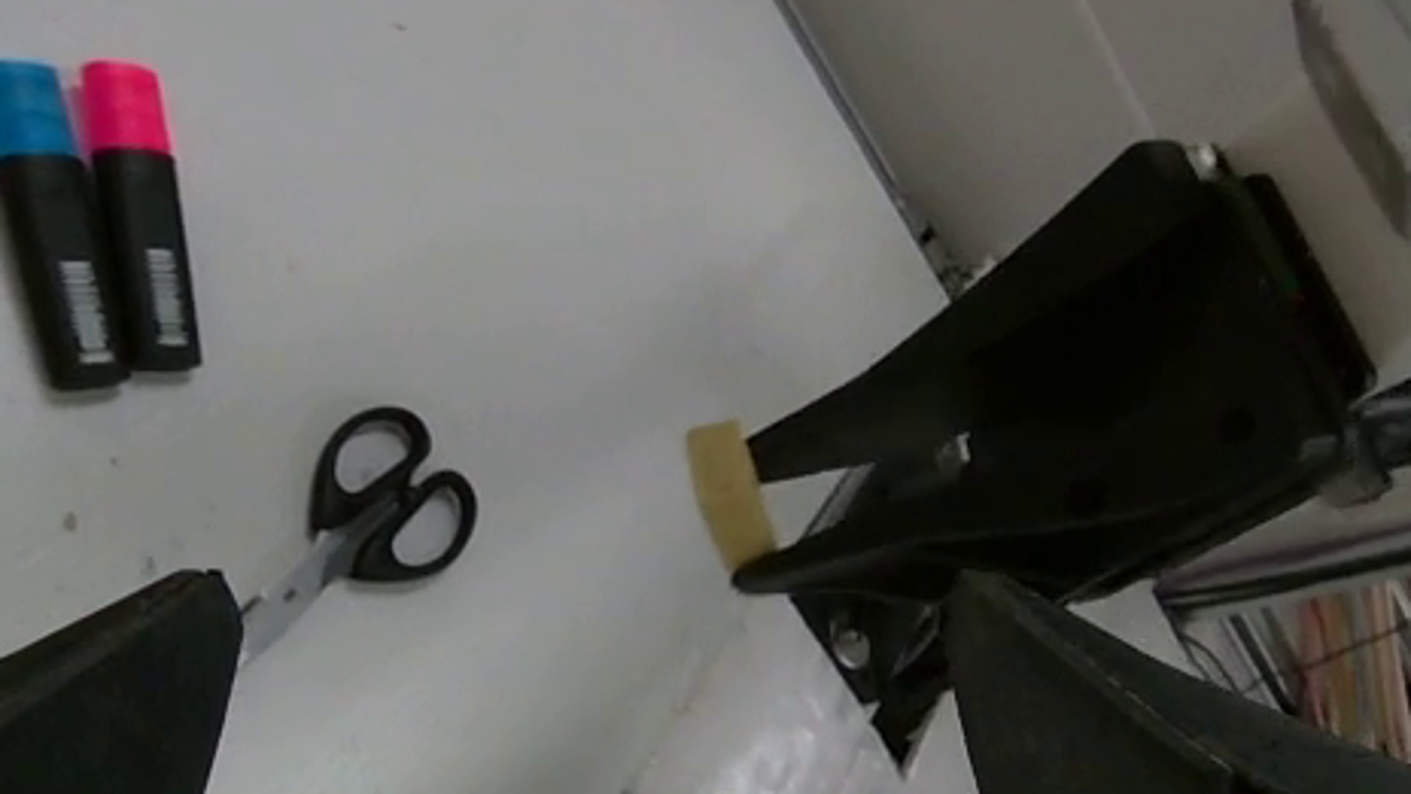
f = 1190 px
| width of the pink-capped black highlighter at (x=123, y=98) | 24 mm |
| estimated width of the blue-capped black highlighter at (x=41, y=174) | 25 mm |
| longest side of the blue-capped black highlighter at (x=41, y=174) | 106 mm |
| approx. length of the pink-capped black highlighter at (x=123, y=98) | 106 mm |
